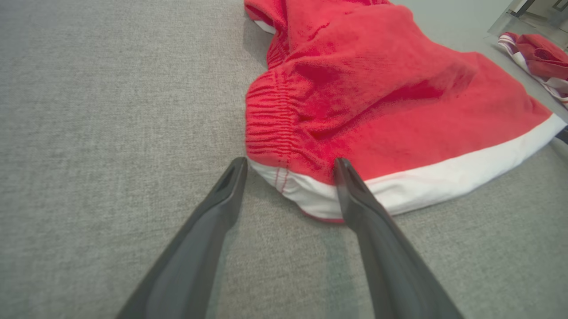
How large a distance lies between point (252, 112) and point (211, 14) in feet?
0.543

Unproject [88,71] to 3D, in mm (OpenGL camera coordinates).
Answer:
(-123, 50, -130)

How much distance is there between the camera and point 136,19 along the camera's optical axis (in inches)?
6.89

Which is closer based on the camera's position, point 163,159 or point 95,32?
point 163,159

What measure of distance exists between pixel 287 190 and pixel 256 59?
114mm

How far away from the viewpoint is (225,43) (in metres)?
0.175

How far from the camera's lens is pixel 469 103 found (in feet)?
0.509

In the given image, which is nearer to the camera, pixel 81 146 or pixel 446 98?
pixel 81 146

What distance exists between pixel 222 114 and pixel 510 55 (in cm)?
47.0

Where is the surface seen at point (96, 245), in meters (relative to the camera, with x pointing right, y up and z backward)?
(-0.075, -0.038, -0.082)

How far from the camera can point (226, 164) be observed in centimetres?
11.3

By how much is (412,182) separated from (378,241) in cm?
6.4

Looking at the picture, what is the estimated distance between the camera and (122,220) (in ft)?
0.292

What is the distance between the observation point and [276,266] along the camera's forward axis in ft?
0.304

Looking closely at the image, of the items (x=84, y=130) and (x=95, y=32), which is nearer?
(x=84, y=130)

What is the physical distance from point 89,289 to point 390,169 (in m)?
0.143

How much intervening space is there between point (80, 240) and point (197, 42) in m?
0.149

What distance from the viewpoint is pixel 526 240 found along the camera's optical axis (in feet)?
0.428

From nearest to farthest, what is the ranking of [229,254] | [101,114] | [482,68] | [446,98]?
[229,254] < [101,114] < [446,98] < [482,68]

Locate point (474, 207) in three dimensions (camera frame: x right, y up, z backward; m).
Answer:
(0.120, -0.036, -0.133)

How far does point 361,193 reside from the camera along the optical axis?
0.081 meters

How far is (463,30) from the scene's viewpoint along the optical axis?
1.166 feet

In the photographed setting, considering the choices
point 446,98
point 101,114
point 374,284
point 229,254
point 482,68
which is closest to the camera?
point 374,284
